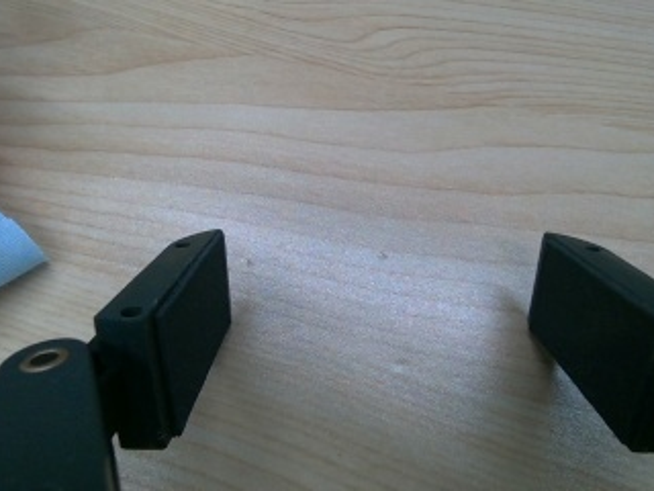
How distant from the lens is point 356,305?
0.338 ft

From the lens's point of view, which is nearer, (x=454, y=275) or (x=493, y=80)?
(x=454, y=275)

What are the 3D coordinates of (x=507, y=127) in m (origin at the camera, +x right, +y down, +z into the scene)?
(0.053, -0.034, 0.127)

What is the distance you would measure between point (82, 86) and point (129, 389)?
11.5cm

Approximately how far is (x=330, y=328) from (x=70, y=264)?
0.066m

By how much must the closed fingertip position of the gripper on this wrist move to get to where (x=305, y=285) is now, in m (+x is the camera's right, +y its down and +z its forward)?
(-0.018, 0.003, -0.006)

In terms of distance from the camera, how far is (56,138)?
131mm

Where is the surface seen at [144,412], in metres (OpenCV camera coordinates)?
(-0.026, 0.024, 0.064)

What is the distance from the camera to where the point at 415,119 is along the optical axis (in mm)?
130

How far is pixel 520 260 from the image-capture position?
0.107 meters

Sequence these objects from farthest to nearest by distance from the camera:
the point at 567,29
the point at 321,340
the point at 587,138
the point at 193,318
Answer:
the point at 567,29
the point at 587,138
the point at 321,340
the point at 193,318

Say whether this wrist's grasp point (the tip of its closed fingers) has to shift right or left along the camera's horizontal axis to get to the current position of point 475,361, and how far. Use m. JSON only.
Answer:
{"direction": "right", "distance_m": 0.019}

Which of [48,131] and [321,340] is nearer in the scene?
[321,340]

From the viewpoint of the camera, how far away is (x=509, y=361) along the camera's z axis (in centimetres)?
9.5

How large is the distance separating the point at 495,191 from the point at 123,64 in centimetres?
12.2

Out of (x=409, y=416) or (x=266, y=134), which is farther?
(x=266, y=134)

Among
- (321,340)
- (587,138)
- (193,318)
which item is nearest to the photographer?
(193,318)

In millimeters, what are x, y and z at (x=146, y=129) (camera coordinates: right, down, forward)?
(-53, -34, 131)

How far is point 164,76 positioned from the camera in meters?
0.142

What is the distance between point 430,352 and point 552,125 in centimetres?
7.9

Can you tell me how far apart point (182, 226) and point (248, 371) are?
0.042 metres

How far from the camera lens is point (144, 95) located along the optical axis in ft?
0.453

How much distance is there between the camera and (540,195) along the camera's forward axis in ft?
0.380

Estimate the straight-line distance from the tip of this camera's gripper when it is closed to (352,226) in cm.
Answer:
1.3

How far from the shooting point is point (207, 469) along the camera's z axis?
88 millimetres

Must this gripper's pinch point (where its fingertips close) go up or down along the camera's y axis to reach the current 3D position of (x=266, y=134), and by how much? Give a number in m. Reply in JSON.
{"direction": "up", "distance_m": 0.039}
